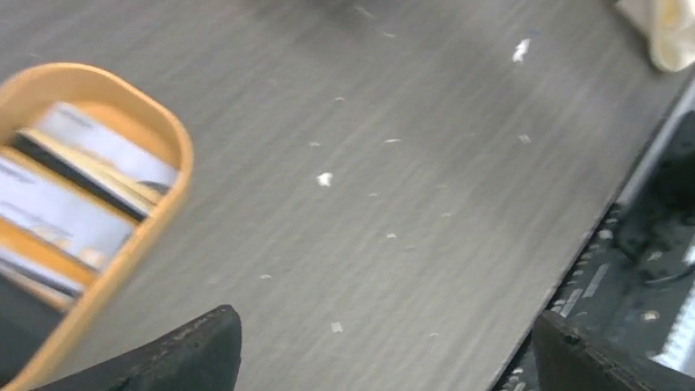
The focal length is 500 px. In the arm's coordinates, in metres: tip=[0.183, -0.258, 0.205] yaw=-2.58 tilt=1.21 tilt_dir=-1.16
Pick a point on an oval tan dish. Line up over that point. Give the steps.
Oval tan dish: pixel (174, 150)
Spot straight below the gripper: (283, 370)
Error right in the picture ≈ -0.079 m
Error up in the picture ≈ 0.129 m
Picture right, in the arm's axes = (cos(yaw), sin(yaw)) = (cos(-2.58), sin(-2.58)) = (-0.846, -0.533)
Picture up, in the arm's axes = (-sin(yaw), cos(yaw)) = (0.533, -0.846)
Move = error right * picture right + error up * picture up = -0.079 * (-0.846, -0.533) + 0.129 * (0.533, -0.846) = (0.136, -0.067) m
Goal = tip + move = (0.183, -0.258) + (0.136, -0.067) = (0.319, -0.325) m
Length of the move = sqrt(0.136^2 + (-0.067)^2) = 0.152 m
Already lined up (within 0.02 m)? 0.152 >= 0.02, so no
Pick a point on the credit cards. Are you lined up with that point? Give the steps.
Credit cards: pixel (51, 202)
Spot straight below the gripper: (283, 370)
Error right in the picture ≈ -0.136 m
Error up in the picture ≈ 0.083 m
Picture right, in the arm's axes = (cos(yaw), sin(yaw)) = (cos(-2.58), sin(-2.58)) = (-0.846, -0.533)
Picture up, in the arm's axes = (-sin(yaw), cos(yaw)) = (0.533, -0.846)
Move = error right * picture right + error up * picture up = -0.136 * (-0.846, -0.533) + 0.083 * (0.533, -0.846) = (0.159, 0.002) m
Goal = tip + move = (0.183, -0.258) + (0.159, 0.002) = (0.342, -0.256) m
Length of the move = sqrt(0.159^2 + 0.002^2) = 0.159 m
Lined up (within 0.02 m)? 0.159 >= 0.02, so no
